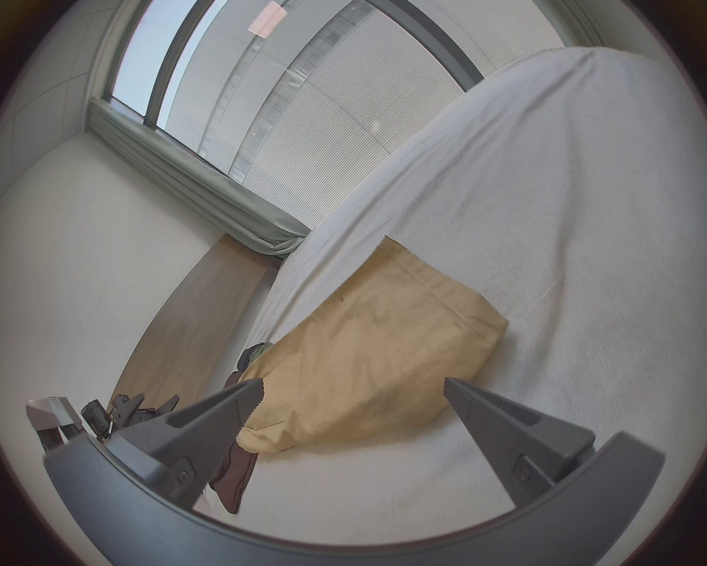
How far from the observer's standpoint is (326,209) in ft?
4.051

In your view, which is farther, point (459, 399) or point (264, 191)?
point (264, 191)

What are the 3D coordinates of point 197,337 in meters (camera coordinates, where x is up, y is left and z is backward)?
(-0.273, 0.778, -0.790)

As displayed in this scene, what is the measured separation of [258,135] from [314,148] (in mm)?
369

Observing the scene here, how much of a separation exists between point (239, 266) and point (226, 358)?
578 millimetres

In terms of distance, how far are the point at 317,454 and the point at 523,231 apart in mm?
337

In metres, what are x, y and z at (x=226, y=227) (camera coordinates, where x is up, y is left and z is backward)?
(0.368, 0.849, -1.132)

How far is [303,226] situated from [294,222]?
0.219ft

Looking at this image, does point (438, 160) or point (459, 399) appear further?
point (438, 160)

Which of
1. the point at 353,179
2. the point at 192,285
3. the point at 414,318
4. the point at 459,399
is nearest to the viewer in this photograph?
the point at 459,399

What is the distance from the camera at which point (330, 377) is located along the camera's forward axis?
0.214 metres

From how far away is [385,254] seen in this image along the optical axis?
0.983 ft

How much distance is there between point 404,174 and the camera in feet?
1.618

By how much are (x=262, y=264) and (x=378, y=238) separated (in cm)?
111.1

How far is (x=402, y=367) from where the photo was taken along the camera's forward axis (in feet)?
0.461

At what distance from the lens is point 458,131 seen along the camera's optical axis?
0.384m

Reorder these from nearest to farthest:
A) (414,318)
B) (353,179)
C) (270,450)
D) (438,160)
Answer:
(414,318) → (270,450) → (438,160) → (353,179)

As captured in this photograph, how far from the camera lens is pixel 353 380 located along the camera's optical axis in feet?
0.604

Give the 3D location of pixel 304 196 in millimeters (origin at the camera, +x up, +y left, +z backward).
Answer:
(565, 320, -1183)

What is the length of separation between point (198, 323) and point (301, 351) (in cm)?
85.3

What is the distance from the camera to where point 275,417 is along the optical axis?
0.256 meters

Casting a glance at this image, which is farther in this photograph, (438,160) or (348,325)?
(438,160)

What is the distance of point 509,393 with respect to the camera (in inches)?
3.81
